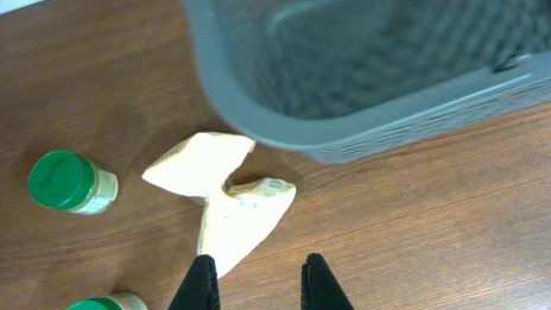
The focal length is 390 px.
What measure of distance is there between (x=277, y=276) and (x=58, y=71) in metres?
0.440

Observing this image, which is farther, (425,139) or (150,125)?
(150,125)

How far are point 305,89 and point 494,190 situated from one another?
258 millimetres

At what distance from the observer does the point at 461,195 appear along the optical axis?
0.456 meters

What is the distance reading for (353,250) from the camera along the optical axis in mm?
458

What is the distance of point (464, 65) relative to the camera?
467 millimetres

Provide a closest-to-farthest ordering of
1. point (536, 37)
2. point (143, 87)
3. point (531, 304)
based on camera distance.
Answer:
1. point (531, 304)
2. point (536, 37)
3. point (143, 87)

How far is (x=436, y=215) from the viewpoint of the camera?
45.5cm

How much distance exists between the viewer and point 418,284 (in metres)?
0.439

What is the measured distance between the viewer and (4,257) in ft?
1.701

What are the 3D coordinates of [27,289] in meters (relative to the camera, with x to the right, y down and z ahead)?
(-0.315, 0.171, 0.503)

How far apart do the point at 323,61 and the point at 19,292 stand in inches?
19.25

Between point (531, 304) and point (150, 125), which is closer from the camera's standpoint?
point (531, 304)

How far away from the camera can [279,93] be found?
48.2 centimetres

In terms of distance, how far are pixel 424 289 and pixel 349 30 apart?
33.1 cm

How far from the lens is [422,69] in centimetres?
47.4

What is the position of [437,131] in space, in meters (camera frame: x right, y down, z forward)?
(0.197, -0.029, 0.460)

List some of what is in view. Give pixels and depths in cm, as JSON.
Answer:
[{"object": "cream crumpled pouch", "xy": [220, 193], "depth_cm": 43.2}]
